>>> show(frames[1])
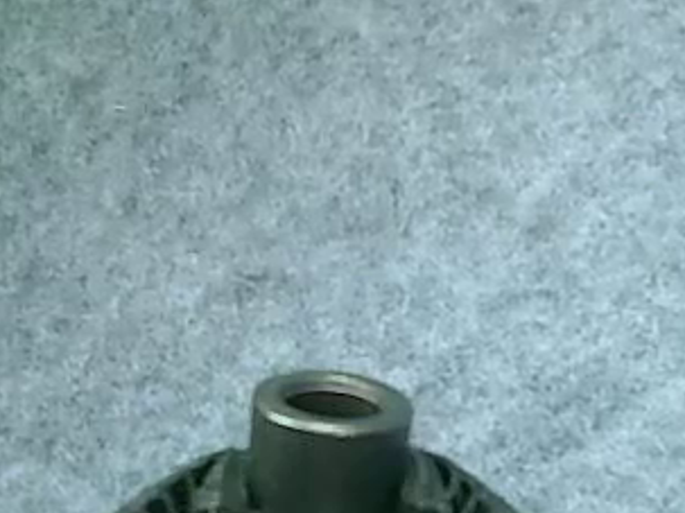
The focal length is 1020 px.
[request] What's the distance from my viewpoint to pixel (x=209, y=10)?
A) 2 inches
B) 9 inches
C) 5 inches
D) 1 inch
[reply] B
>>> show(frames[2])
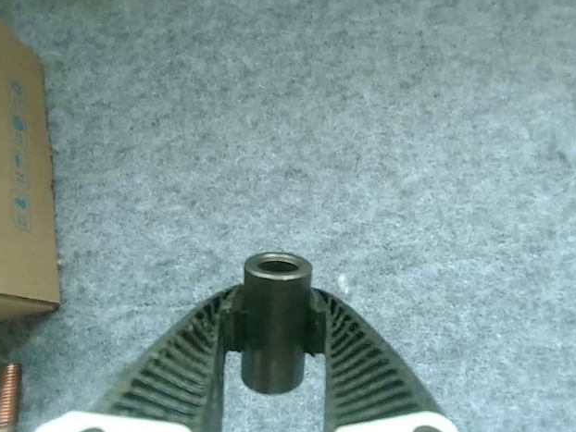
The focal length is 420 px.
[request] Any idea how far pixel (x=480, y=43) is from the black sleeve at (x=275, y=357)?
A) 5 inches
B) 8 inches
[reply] B
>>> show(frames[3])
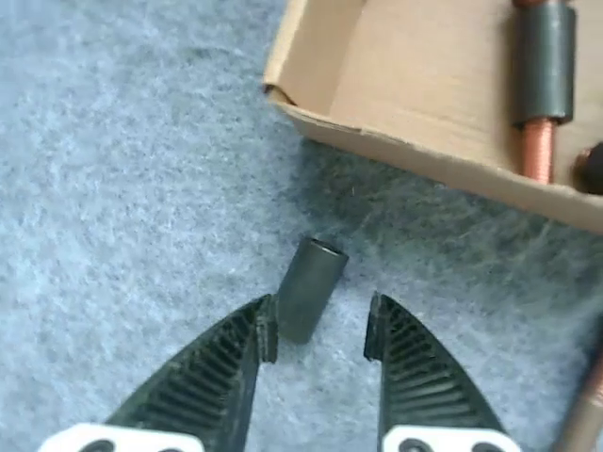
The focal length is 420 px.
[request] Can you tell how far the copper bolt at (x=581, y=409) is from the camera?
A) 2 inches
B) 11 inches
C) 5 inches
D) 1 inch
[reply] C
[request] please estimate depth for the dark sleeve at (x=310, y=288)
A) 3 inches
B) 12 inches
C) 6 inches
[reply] C
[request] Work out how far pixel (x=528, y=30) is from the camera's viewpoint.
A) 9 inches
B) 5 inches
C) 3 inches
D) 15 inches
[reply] B
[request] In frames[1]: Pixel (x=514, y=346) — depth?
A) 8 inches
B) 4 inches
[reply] A
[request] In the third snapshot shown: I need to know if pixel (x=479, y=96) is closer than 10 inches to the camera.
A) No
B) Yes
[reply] B
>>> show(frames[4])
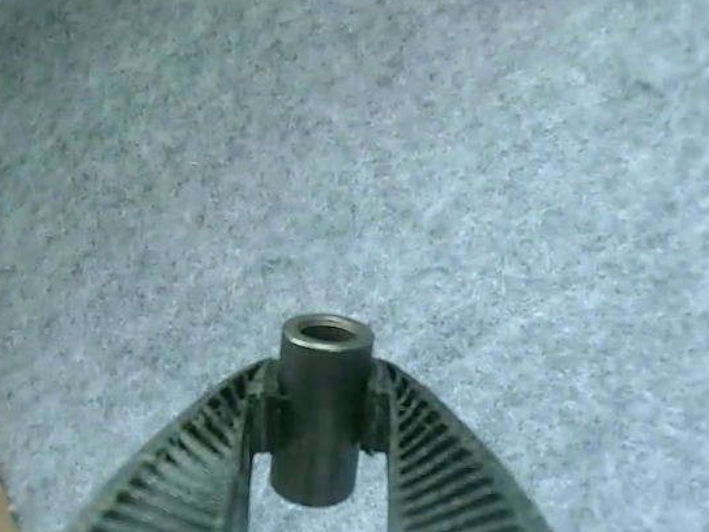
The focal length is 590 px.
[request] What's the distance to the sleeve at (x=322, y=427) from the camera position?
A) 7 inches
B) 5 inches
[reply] B
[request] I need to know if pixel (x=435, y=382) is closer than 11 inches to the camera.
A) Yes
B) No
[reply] A
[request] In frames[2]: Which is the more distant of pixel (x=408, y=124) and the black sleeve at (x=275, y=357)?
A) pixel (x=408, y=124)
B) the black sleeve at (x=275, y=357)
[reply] A
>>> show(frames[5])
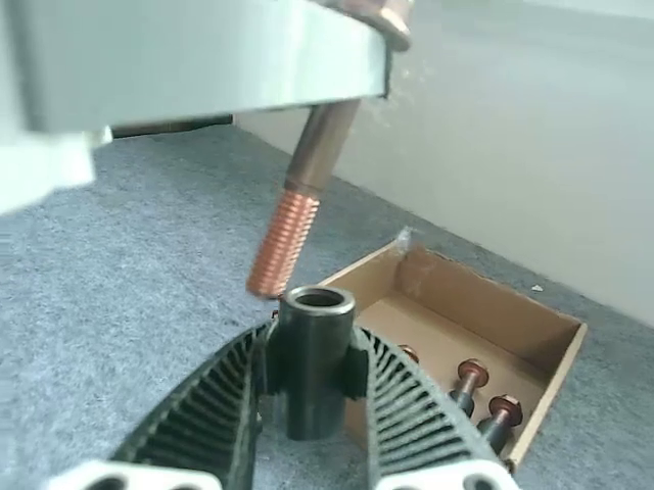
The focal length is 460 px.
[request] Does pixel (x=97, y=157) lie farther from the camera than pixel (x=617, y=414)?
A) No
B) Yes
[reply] B
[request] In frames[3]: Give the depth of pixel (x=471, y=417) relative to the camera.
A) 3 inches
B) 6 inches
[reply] A
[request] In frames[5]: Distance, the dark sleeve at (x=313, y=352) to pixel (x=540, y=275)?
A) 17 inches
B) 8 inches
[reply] A
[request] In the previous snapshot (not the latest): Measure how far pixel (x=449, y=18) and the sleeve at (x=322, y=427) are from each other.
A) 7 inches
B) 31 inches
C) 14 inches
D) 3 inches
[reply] A
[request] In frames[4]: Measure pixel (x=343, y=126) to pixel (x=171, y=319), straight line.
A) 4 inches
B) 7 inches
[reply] A
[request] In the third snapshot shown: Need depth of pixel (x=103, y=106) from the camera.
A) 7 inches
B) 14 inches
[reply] A
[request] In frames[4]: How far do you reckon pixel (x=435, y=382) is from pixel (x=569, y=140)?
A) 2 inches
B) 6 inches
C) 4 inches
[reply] C
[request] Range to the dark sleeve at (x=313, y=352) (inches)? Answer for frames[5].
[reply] 4 inches.
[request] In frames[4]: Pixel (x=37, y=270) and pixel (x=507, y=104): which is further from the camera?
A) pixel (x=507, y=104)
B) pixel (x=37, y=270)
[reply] B
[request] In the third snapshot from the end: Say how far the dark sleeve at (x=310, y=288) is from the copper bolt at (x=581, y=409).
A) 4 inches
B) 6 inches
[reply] A
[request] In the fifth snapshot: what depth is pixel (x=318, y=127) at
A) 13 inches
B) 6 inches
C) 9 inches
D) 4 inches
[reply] D
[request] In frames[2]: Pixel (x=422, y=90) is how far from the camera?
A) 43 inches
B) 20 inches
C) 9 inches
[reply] C
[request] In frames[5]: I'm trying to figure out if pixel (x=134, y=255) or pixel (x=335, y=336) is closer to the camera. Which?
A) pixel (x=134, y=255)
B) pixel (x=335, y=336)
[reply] B
